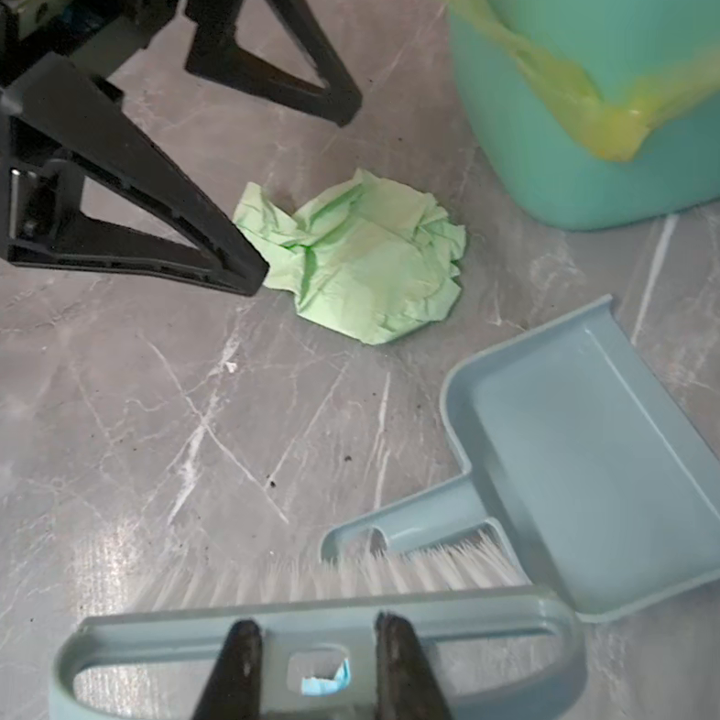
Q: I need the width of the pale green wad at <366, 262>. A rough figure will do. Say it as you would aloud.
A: Fifteen centimetres.
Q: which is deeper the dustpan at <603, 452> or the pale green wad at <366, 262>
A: The pale green wad.
